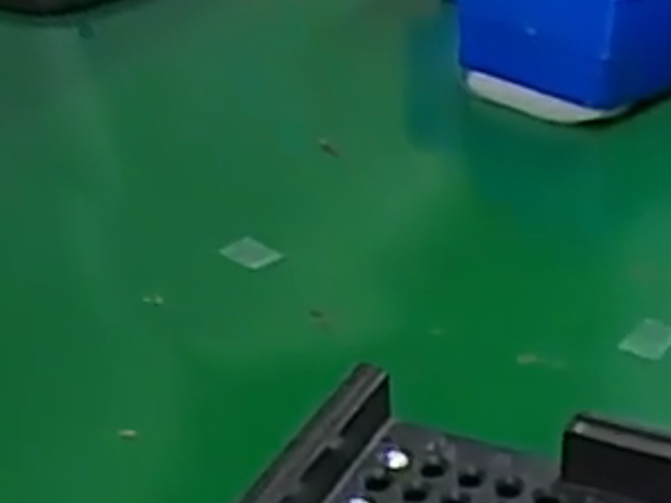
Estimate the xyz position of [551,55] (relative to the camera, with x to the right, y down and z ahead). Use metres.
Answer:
(0.054, -0.049, 0.328)

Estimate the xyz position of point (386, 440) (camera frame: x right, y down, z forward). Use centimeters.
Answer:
(0.8, 2.8, 19.6)

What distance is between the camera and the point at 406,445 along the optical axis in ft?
0.641

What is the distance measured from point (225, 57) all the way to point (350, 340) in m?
0.101

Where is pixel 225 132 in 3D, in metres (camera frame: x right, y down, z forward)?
(-0.036, -0.039, 0.441)

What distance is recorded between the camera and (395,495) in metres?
0.186

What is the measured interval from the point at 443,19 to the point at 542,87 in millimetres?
91

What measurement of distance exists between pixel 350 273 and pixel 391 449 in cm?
24.5

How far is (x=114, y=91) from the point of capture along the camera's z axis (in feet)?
1.471

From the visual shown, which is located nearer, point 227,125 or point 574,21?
point 574,21

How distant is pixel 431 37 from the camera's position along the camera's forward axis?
1.354ft

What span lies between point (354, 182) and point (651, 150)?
95 mm

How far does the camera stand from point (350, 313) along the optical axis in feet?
1.452

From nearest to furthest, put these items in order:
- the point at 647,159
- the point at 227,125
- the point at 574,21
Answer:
the point at 574,21
the point at 647,159
the point at 227,125

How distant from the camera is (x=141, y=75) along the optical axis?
441 millimetres

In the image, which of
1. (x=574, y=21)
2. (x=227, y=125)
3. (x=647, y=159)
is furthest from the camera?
(x=227, y=125)

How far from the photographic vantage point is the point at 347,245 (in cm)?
43.6

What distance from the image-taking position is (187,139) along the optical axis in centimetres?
44.8

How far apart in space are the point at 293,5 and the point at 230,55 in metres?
0.026

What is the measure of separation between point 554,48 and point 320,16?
10.9cm

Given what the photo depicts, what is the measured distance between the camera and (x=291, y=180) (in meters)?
0.438
